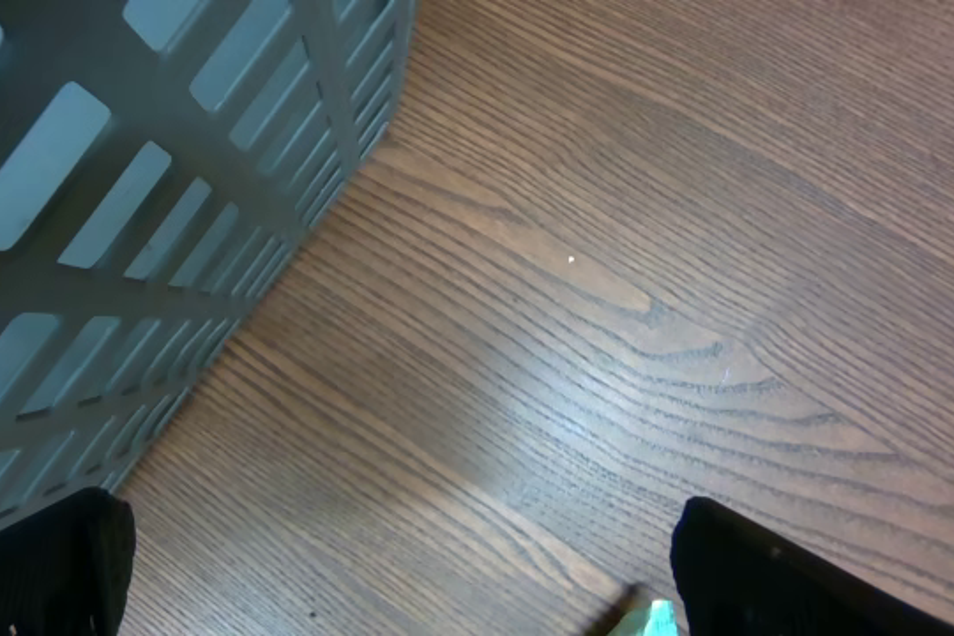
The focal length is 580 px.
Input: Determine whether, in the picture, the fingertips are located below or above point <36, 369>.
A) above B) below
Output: B
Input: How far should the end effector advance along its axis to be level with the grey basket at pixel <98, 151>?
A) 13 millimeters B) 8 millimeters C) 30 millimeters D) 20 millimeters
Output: C
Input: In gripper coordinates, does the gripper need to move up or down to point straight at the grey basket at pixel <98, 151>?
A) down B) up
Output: B
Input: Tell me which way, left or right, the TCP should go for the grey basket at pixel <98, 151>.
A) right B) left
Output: B
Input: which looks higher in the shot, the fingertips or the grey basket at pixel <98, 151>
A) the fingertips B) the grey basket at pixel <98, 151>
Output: B
